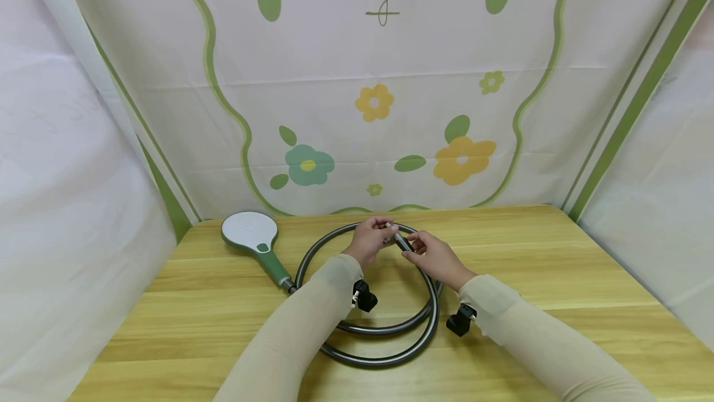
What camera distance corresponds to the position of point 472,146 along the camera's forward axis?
621mm

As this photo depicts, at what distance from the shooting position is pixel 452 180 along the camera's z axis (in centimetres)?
67.8

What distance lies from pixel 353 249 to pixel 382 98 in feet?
1.13

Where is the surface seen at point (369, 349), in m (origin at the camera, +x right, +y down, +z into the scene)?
(0.019, 0.270, 0.425)

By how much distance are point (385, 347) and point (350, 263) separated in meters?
0.17

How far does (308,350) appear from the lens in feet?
1.01

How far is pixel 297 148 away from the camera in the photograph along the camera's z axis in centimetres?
60.9

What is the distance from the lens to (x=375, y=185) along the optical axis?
2.213 ft

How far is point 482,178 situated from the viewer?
0.68 metres

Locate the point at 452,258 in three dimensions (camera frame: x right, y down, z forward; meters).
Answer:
(0.160, 0.106, 0.436)

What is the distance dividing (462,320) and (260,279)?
40.2 cm

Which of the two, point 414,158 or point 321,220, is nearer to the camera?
point 414,158

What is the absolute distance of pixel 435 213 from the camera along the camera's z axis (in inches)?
27.83

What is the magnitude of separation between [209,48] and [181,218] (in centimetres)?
45.1

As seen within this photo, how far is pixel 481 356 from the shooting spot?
0.42 m

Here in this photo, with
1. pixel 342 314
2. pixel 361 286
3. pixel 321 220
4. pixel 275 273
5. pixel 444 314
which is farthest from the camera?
pixel 321 220

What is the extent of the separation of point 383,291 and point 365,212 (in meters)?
0.26

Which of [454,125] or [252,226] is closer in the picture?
[454,125]

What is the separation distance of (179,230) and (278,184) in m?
0.29

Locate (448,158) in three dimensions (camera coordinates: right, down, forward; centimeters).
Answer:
(22.3, -11.6, 63.6)

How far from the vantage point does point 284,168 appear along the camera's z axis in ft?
2.10

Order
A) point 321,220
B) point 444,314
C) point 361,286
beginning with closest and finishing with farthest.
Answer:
point 361,286 → point 444,314 → point 321,220

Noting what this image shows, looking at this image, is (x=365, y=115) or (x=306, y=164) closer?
(x=365, y=115)
